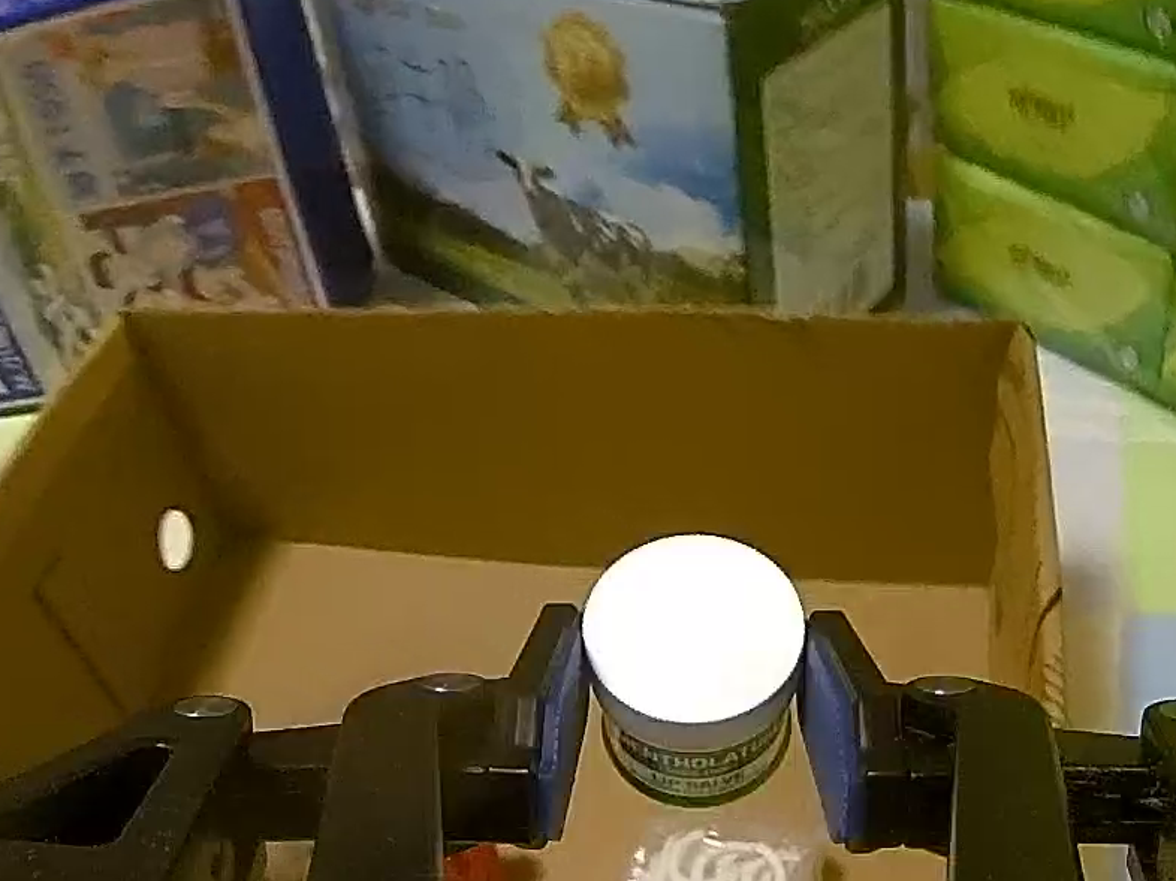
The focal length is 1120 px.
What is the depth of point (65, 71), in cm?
43.5
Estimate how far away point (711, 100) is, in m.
0.394
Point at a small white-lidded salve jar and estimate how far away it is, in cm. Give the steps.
Location: (691, 633)
Edges: (693, 536), (693, 803)
Apparent size = 803 - 536 = 267 px
Physical size ~ 3.5 cm
Depth = focal length * physical size / apparent size = 1120 * 3.5 / 267 = 14.7 cm
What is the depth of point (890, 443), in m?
0.370
